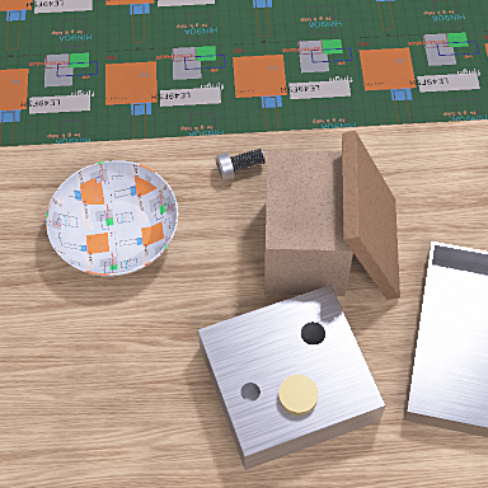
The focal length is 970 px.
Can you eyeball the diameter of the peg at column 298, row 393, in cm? Approx. 3 cm.
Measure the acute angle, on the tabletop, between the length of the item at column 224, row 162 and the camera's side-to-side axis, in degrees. Approx. 19°.
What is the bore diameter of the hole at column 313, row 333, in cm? Approx. 2 cm.
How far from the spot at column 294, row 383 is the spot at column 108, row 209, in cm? Approx. 25 cm.
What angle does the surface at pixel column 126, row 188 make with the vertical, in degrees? Approx. 53°.
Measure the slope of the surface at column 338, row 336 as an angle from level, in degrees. Approx. 0°.
